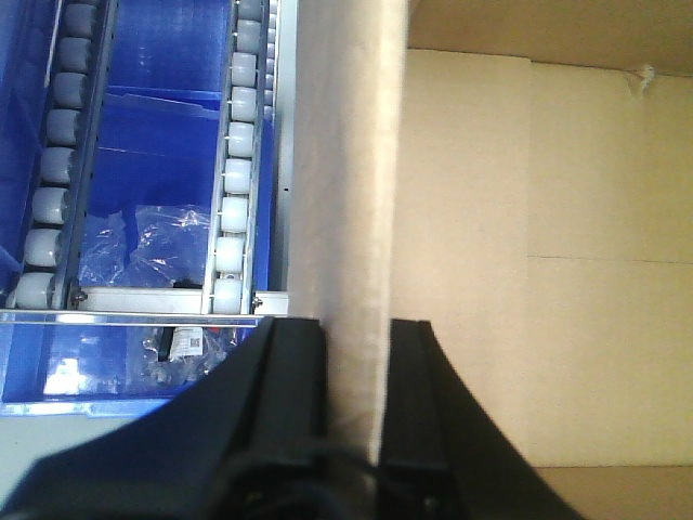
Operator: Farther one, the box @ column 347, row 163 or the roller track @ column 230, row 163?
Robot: The roller track, by depth.
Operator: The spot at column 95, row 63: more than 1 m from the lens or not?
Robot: nope
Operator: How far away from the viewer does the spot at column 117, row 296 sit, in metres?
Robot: The spot at column 117, row 296 sits about 0.45 m away.
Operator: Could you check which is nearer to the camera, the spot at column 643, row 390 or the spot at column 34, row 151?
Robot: Should be the spot at column 643, row 390.
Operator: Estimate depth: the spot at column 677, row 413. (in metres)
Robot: About 0.34 m.
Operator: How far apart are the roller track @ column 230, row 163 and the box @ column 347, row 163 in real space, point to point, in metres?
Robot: I get 0.40 m.
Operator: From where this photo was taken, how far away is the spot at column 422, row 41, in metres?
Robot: Estimated at 0.33 m.
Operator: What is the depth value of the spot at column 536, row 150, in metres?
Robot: It's 0.35 m away.
